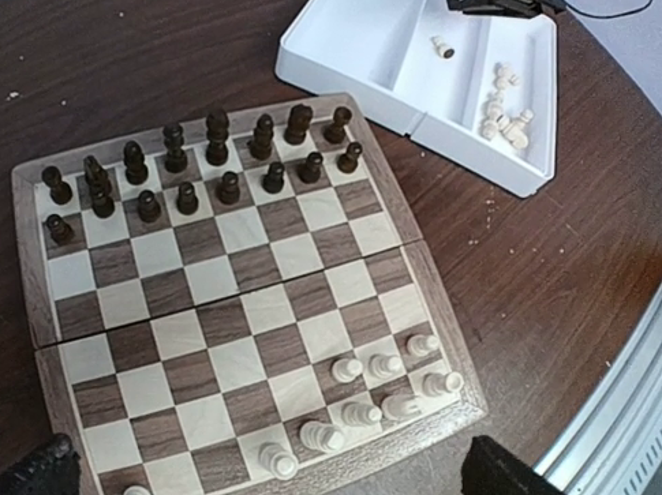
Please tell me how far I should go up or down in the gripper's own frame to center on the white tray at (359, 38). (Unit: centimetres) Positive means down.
-8.5

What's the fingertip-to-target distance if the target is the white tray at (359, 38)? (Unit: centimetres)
44.0

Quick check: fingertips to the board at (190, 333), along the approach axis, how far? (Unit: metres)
0.172

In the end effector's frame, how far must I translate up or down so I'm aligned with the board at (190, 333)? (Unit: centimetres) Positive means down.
9.3

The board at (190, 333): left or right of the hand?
left

